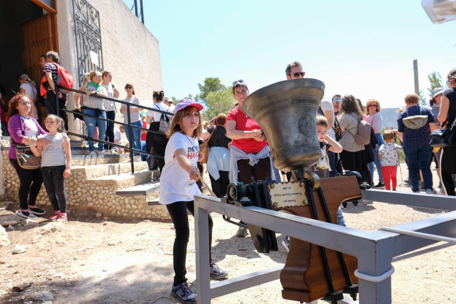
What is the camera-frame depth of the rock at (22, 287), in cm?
277.1
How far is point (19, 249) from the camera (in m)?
3.613
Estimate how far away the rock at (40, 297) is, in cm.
259.4
